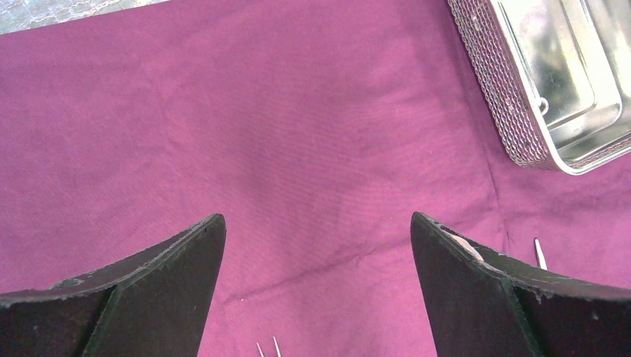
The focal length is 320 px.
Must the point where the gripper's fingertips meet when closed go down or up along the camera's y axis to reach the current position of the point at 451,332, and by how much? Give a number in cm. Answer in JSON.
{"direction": "down", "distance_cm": 3.1}

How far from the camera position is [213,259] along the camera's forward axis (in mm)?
131

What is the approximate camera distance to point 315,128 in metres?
0.330

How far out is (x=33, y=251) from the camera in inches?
11.67

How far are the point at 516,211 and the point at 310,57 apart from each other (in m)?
0.282

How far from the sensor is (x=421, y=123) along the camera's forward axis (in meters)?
0.344

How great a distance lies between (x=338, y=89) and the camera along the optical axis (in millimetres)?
333

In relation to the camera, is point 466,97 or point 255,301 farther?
point 466,97

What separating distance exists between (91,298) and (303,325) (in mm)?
296

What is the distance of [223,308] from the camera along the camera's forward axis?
1.045 feet

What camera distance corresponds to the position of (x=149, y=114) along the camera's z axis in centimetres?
31.0

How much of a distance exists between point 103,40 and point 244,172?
184 millimetres

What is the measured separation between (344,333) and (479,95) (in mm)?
295

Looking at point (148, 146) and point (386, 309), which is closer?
point (148, 146)

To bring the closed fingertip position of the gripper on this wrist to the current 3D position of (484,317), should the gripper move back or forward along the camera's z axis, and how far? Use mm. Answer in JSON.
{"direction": "back", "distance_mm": 68}

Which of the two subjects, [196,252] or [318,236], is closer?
[196,252]

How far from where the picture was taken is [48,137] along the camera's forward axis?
29.8 cm

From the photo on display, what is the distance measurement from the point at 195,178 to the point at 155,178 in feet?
0.122

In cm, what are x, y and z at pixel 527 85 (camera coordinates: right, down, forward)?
(18.1, -8.3, 28.0)

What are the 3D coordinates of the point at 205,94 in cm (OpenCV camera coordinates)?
(-11.4, -8.4, 31.7)

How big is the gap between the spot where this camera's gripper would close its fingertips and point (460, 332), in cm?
7.4

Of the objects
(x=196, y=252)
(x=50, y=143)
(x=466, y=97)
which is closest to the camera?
(x=196, y=252)

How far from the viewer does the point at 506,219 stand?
0.357 m

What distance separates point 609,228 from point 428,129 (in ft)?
0.826

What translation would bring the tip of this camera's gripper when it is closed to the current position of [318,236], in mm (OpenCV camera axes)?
(-1, 39, 181)

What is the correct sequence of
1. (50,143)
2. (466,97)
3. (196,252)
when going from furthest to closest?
(466,97) → (50,143) → (196,252)

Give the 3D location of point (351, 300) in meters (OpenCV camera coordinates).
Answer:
(0.032, 0.127, 0.335)
